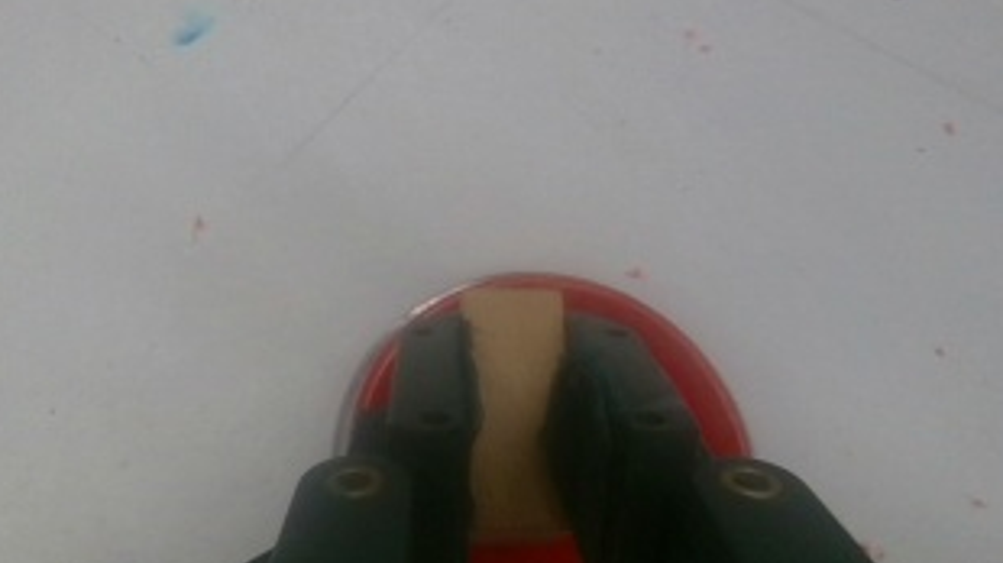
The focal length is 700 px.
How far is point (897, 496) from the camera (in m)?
0.150
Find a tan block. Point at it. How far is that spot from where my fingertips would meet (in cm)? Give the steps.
Where the fingertips would meet: at (510, 406), depth ≈ 11.2 cm
Tan block: at (516, 402), depth ≈ 9.9 cm
Ahead = object depth − fingertip depth = 9.9 − 11.2 = -1.3 cm
Right of the fingertips ≈ 0.0 cm
Down from the fingertips ≈ -0.1 cm
Distance = √(ahead² + right² + down²) = √((-1.3)² + 0.0² + (-0.1)²) = 1.3 cm
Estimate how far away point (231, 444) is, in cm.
14.1
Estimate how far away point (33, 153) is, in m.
0.163
